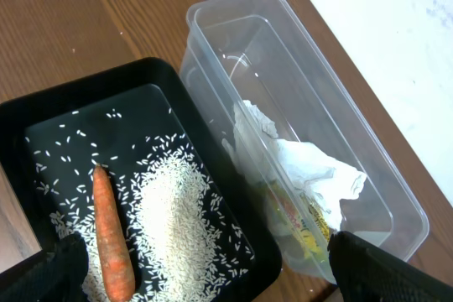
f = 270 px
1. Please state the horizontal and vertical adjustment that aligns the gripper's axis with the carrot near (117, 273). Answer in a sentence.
It's 78 mm left and 129 mm down.
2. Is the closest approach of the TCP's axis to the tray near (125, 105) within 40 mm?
no
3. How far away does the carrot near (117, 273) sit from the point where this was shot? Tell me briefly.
Maybe 239 mm.
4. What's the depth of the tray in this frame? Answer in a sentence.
Its depth is about 318 mm.
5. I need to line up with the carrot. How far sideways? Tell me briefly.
About 78 mm left, I think.
